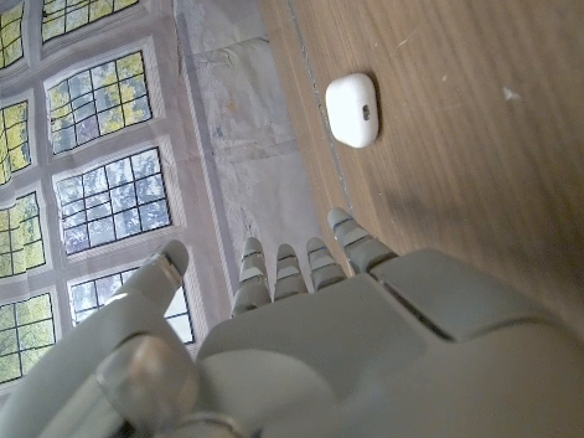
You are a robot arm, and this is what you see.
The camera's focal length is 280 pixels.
So how far is the small white rounded case at [352, 109] from the point at [459, 27]?
3.1 inches.
Distance of the point at [47, 76] from the lens?
24.1 inches.
So how far is the point at [47, 76] from the point at [137, 80]?
10.1 inches.
